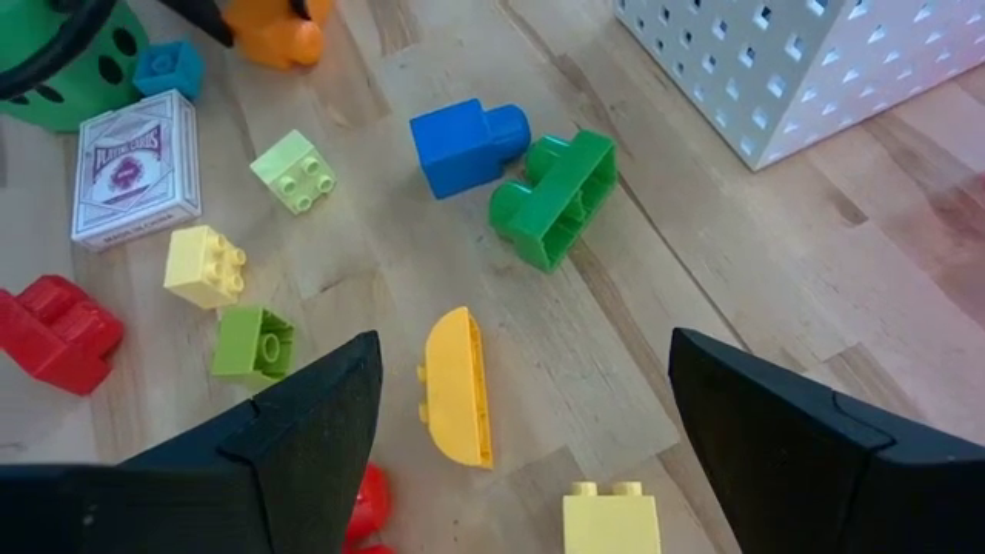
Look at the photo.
(1) Where, left or right, would the yellow brick located at (203, 274) be in a left-right mirrored copy of the picture?
Solution: right
(2) To shift a zoomed-in viewing window from the yellow brick located at (203, 274) over to the blue plastic brick located at (470, 139), would the window move right or left?
Solution: right
